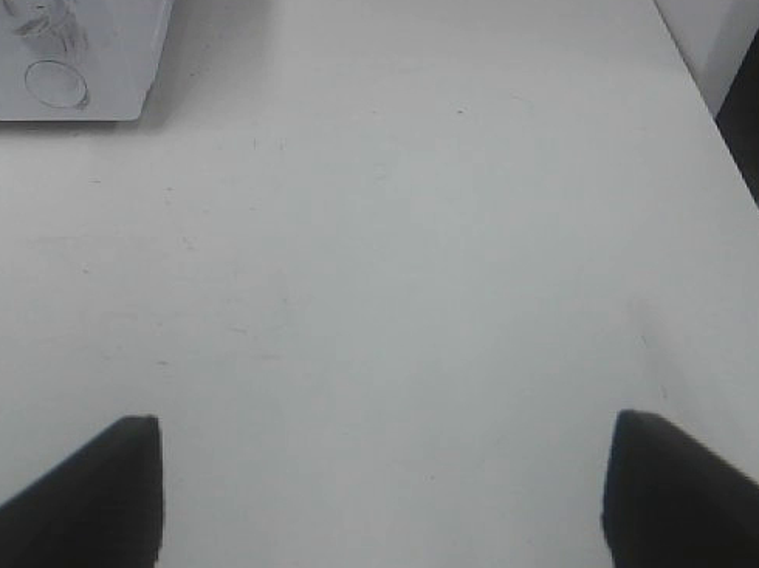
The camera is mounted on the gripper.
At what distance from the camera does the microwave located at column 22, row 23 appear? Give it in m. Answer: 0.433 m
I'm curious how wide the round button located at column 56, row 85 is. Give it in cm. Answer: 3.6 cm
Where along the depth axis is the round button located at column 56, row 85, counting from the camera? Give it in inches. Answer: 19.1 in
